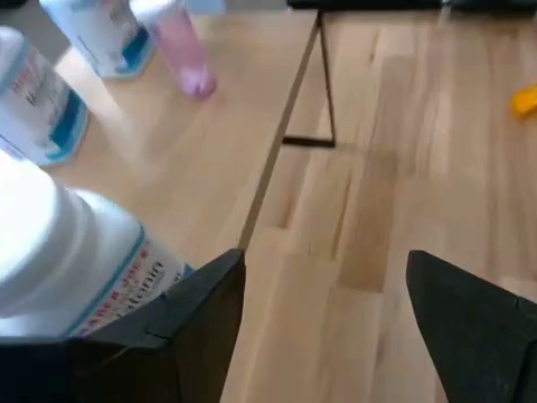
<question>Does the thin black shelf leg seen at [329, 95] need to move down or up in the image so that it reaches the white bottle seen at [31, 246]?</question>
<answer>down</answer>
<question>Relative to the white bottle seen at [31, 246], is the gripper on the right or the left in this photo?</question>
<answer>right</answer>
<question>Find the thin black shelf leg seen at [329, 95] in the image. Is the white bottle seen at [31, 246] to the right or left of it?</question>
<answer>left</answer>
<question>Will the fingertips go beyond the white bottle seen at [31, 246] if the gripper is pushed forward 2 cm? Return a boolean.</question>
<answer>True</answer>
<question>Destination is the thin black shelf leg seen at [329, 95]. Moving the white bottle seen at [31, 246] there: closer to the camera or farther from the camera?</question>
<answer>farther</answer>
